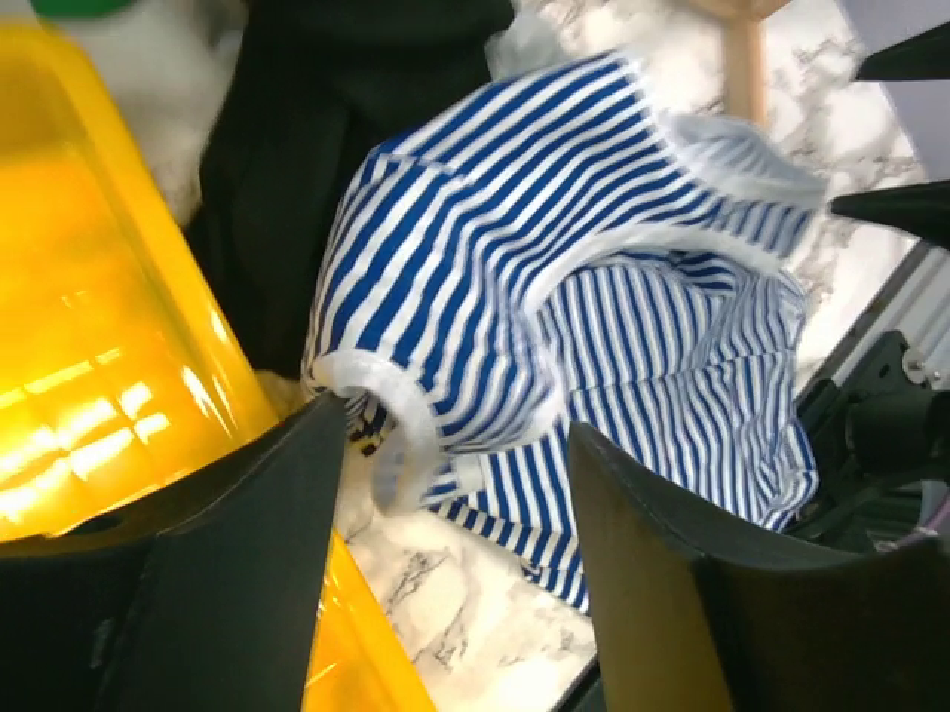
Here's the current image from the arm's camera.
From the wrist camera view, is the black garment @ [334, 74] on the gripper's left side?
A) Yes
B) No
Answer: A
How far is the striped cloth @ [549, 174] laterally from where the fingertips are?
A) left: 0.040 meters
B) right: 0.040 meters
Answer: B
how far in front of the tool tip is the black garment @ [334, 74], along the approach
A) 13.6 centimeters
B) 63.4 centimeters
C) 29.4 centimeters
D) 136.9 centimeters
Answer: A
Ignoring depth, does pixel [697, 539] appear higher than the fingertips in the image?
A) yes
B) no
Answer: B
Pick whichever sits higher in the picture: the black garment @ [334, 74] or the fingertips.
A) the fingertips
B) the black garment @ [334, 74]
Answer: B
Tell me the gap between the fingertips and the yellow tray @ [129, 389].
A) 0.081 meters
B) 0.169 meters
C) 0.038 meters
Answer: B
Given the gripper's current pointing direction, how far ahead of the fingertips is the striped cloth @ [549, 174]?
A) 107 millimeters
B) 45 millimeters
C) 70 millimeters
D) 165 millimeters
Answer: D
